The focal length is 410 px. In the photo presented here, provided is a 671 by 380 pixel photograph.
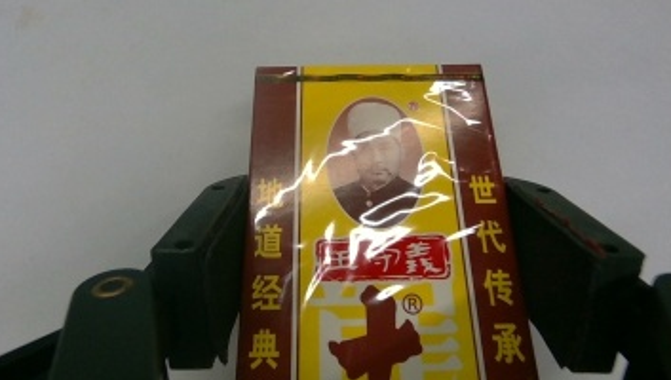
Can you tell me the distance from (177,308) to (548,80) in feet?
0.416

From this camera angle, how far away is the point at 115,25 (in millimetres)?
140

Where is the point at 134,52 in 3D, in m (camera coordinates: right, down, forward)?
(-0.067, -0.046, 0.135)

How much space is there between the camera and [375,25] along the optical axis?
140 millimetres

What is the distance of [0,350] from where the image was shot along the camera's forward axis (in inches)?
4.02

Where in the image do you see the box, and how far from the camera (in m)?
(373, 268), 0.077 m

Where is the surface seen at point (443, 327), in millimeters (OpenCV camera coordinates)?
(19, 24, 72)

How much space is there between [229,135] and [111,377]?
87 millimetres

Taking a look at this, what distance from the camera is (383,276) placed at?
0.076m

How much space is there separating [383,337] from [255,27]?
0.366 ft

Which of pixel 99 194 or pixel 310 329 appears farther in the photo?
pixel 99 194

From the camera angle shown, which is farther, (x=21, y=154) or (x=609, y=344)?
(x=21, y=154)

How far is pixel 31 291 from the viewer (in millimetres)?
107

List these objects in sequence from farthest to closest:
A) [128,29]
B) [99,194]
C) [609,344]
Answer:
[128,29] > [99,194] > [609,344]

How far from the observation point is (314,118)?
0.089m

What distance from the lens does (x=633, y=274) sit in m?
0.062

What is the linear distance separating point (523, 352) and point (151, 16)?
0.149 m

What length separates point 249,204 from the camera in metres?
0.082
